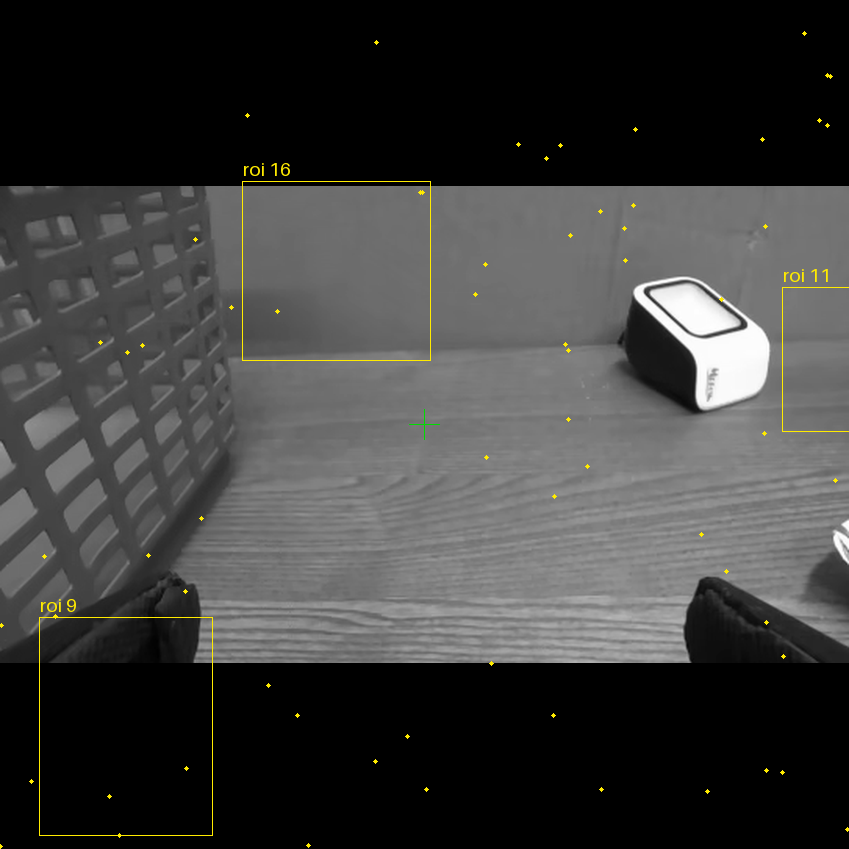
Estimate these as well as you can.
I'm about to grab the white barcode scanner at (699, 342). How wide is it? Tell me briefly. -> About 14.7 centimetres, judging by the image.
